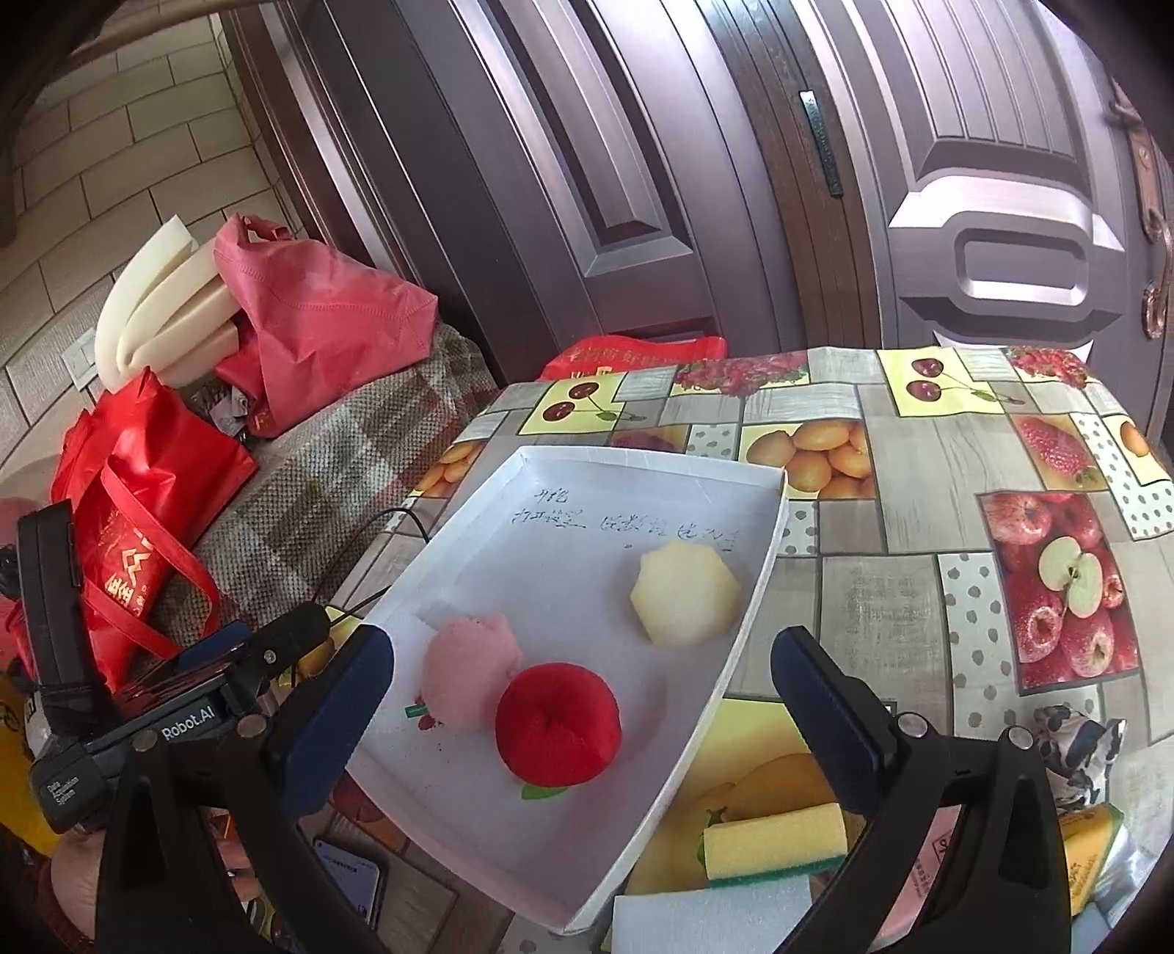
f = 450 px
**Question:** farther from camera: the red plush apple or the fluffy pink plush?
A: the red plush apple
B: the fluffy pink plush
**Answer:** B: the fluffy pink plush

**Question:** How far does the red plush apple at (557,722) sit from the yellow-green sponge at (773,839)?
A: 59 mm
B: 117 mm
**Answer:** B: 117 mm

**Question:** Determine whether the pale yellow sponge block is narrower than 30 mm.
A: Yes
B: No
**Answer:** B: No

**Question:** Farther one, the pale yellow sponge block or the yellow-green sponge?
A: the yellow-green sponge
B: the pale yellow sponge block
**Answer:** B: the pale yellow sponge block

